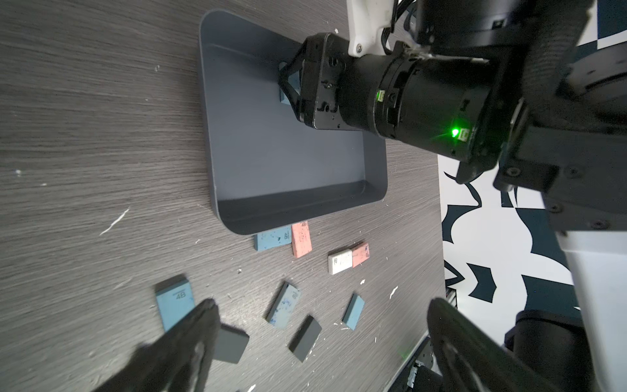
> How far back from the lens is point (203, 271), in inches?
About 8.3 inches
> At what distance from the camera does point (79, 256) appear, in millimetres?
About 156 millimetres
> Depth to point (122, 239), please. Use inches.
About 6.8 inches
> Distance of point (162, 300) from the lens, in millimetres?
About 181 millimetres
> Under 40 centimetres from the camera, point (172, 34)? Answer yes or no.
Yes
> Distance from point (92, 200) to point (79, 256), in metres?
About 0.038 metres
